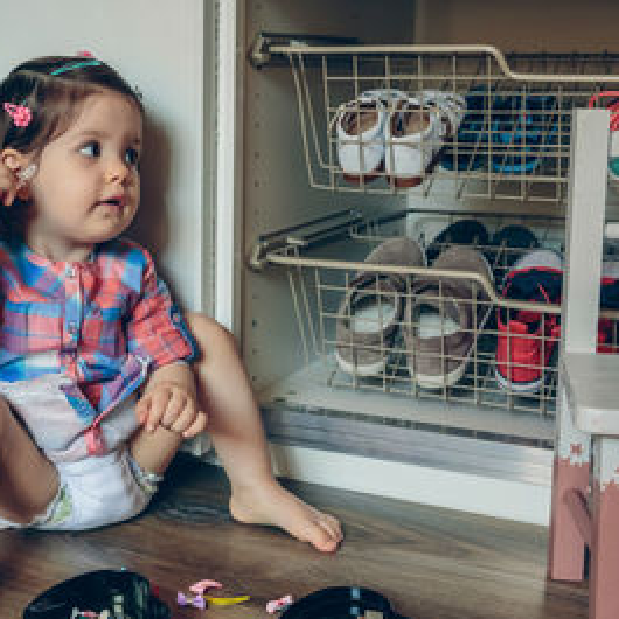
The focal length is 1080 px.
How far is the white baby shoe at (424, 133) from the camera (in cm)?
152.0
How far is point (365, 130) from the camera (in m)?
1.545
